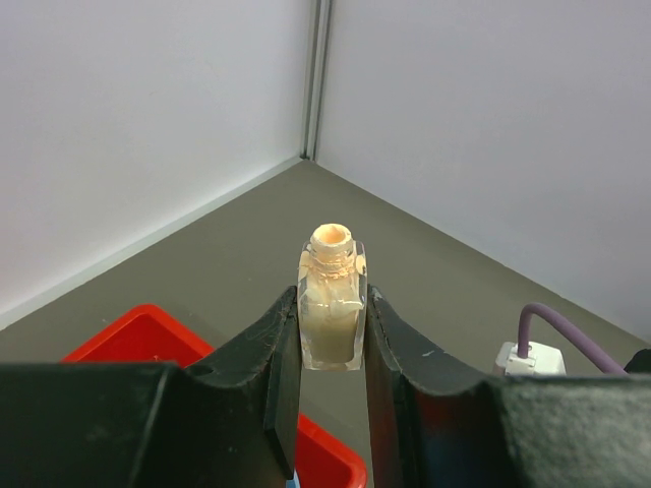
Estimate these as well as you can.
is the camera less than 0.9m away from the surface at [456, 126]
Yes
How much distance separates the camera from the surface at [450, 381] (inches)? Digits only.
2.6
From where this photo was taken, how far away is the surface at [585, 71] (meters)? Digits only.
0.500
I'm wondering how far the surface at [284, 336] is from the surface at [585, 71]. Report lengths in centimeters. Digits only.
57.8
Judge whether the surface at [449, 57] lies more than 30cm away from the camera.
Yes
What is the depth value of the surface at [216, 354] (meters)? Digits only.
0.086
